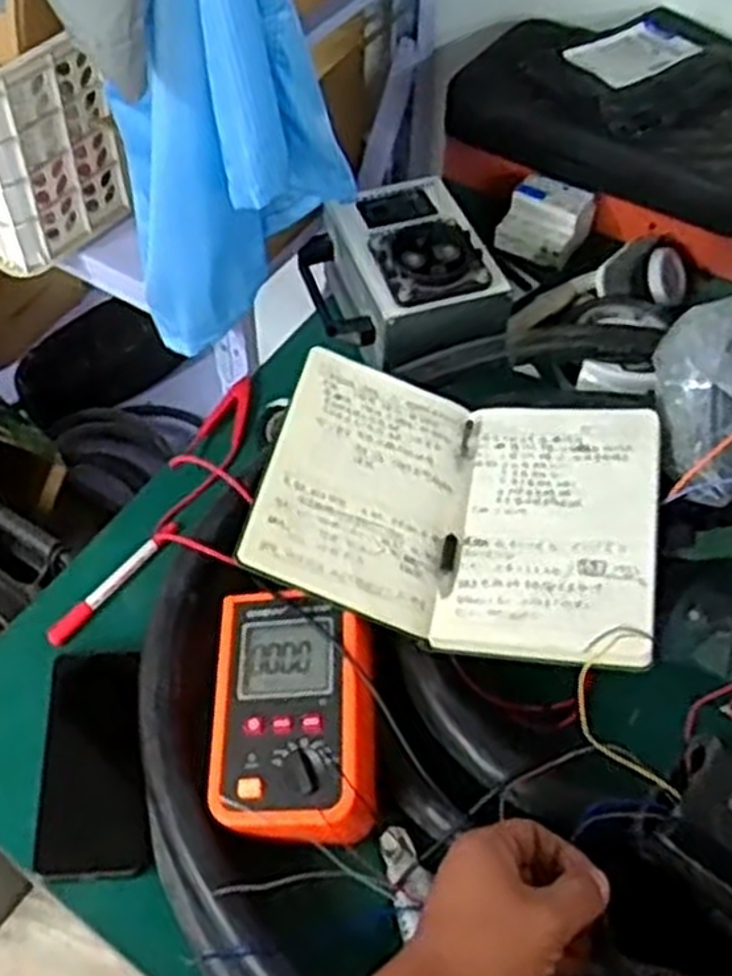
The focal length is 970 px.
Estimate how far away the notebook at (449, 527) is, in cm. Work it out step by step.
Edge pixels: (255, 495), (655, 573)
Real size across the view ≈ 29.9 cm
Apparent size = √((655 − 255)² + (573 − 495)²) = 408 px
Depth = focal length × real size ÷ apparent size = 970 × 29.9 ÷ 408 = 71.1 cm
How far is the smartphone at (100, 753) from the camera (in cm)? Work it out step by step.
Edge pixels: (98, 652), (97, 880)
Real size across the view ≈ 16.5 cm
Apparent size = √((98 − 97)² + (880 − 652)²) = 228 px
Depth = focal length × real size ÷ apparent size = 970 × 16.5 ÷ 228 = 70.2 cm
